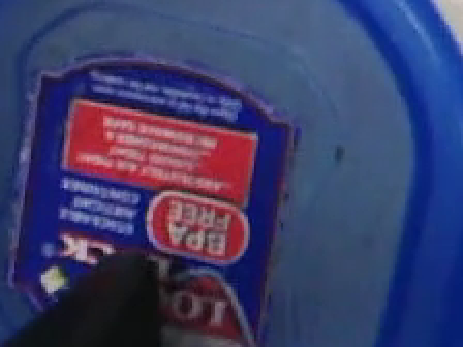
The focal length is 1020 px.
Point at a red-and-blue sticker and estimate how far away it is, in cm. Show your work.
Position in the image: (160, 160)
Edge pixels: (24, 187), (275, 227)
Apparent size = √((275 − 24)² + (227 − 187)²) = 254 px
Real size ≈ 3.2 cm
Depth = focal length × real size / apparent size = 1020 × 3.2 / 254 = 12.9 cm
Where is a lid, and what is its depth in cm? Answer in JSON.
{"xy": [168, 56], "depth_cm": 12.1}
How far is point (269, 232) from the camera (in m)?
0.119
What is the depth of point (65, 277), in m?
0.125
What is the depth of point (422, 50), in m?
0.113
